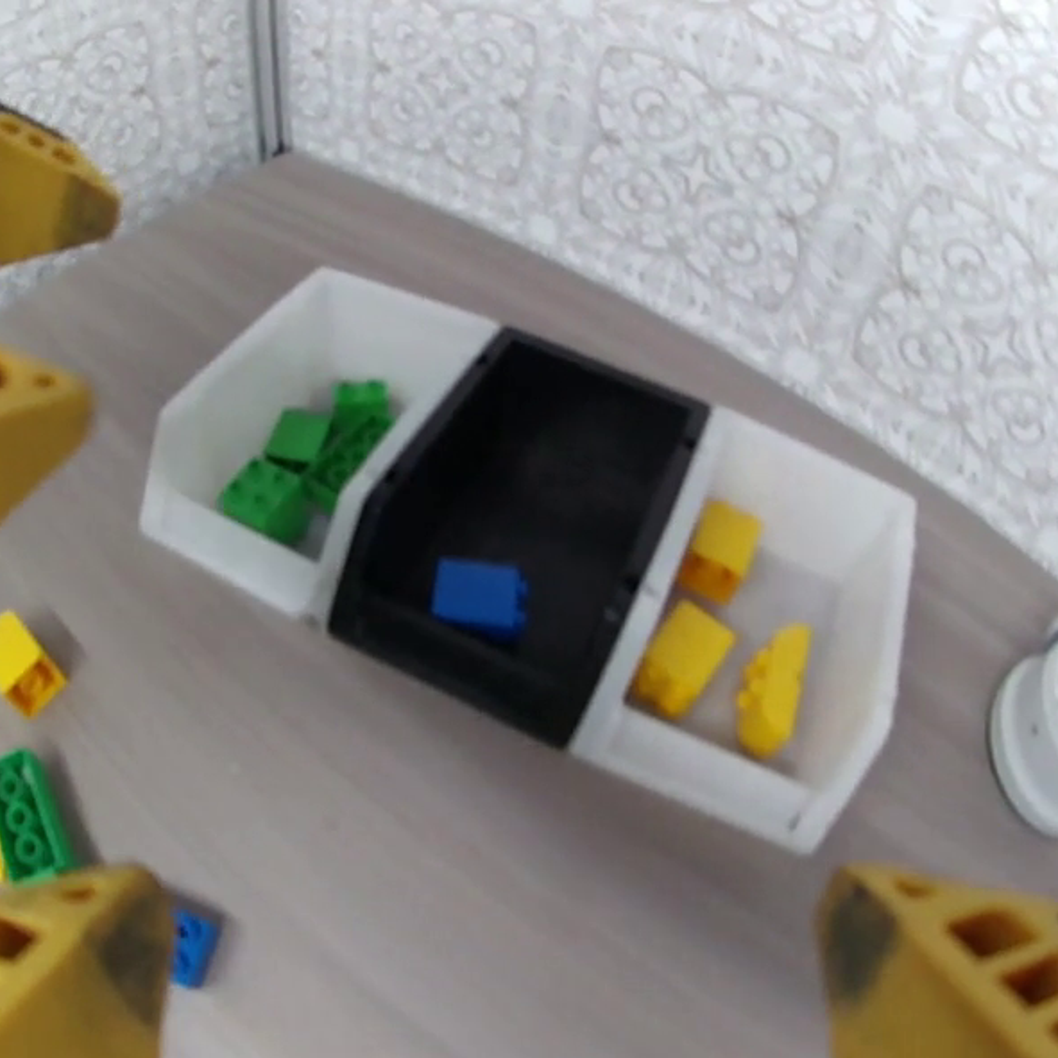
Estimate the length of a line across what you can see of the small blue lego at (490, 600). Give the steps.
True span ≈ 4.3 cm
Edges: (433, 593), (525, 605)
Span in the image = √((525 - 433)² + (605 - 593)²) = 93 px
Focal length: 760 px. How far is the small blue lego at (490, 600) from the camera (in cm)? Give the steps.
Distance = focal length · true span / span in the image = 760 · 4.3 / 93 = 35.1 cm
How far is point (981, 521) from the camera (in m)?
0.454
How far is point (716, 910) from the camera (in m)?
0.298
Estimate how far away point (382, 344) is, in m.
0.428
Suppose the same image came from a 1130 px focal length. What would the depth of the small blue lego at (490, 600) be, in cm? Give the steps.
Distance = focal length · true span / span in the image = 1130 · 4.3 / 93 = 52.2 cm
